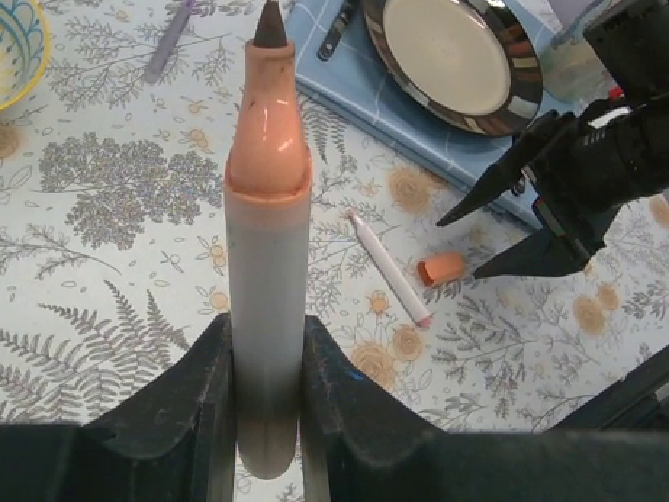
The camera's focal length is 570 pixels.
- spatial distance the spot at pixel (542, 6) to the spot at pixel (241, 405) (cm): 77
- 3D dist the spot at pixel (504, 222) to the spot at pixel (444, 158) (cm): 9
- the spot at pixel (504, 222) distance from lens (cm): 56
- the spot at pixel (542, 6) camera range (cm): 75
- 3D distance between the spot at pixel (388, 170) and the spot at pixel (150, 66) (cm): 22
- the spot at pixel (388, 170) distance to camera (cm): 51
